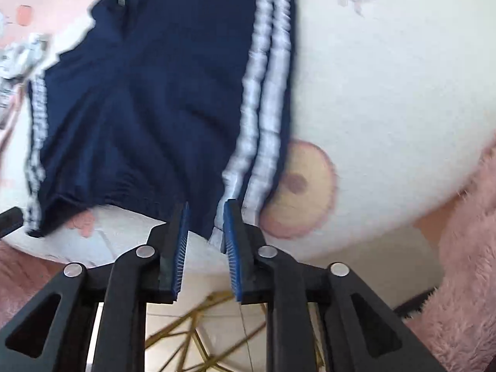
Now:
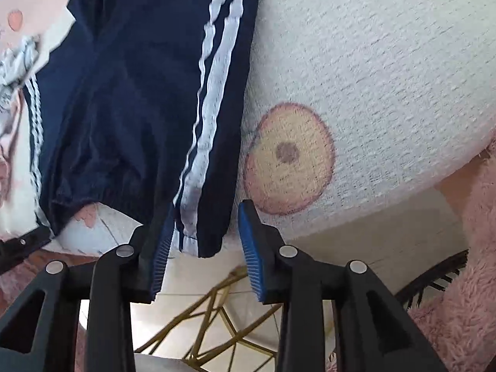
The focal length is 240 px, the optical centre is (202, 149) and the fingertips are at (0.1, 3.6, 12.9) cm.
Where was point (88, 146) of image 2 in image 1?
[102, 148]
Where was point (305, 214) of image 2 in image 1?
[306, 238]
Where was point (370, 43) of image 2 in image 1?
[376, 95]
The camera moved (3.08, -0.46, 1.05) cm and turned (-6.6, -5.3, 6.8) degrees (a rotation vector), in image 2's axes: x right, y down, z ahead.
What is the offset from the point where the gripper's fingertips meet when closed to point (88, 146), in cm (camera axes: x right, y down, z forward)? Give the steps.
Match in image 1: (102, 148)
Lens distortion: too large to triangulate
Depth: about 22.3 cm
Right of the camera: about -11.5 cm
Down from the camera: about -0.3 cm
From the fingertips = (right, down, depth) - fingertips = (-11.5, -0.3, 22.3) - (0.1, 3.6, 12.9) = (-11.6, -3.9, 9.4) cm
Is that point where the fingertips would close? no
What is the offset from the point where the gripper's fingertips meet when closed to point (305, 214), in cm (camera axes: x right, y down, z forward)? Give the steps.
Match in image 1: (306, 238)
Lens distortion: too large to triangulate
Depth: about 13.9 cm
Right of the camera: about 6.6 cm
Down from the camera: about 4.2 cm
From the fingertips = (right, down, depth) - fingertips = (6.6, 4.2, 13.9) - (0.1, 3.6, 12.9) = (6.5, 0.6, 1.0) cm
Is that point where the fingertips would close? no
